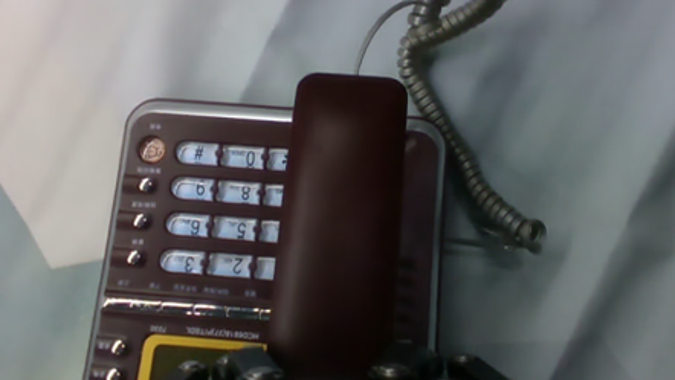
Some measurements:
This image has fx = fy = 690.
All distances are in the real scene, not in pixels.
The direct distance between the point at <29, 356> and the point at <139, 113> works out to 150 millimetres.
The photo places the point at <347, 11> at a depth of 375 millimetres.
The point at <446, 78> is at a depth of 372 millimetres.
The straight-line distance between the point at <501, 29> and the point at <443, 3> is 50 millimetres.
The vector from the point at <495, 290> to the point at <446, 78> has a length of 116 millimetres.
